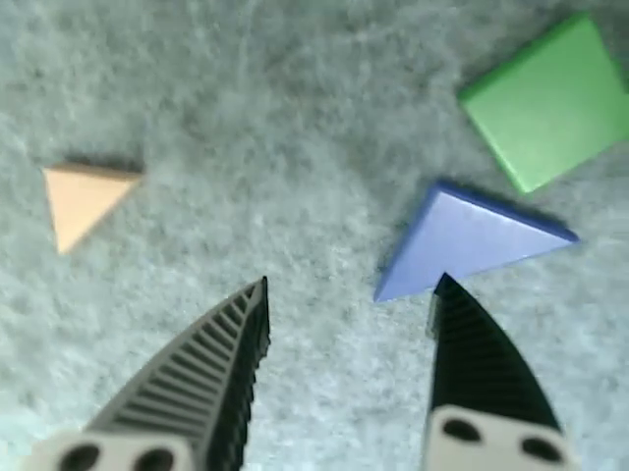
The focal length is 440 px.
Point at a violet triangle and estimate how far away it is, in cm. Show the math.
Pixel: (472, 240)
Opposite edges: (448, 179), (477, 271)
Span in the image = sqrt((477 - 448)^2 + (271 - 179)^2) = 96 px
Real span: about 3.7 cm
Distance = focal length * real span / span in the image = 440 * 3.7 / 96 = 17.0 cm
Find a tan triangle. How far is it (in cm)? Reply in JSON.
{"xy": [84, 196], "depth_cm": 17.0}
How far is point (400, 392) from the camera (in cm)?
19.7
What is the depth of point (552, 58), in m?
0.133
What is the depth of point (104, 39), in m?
0.149
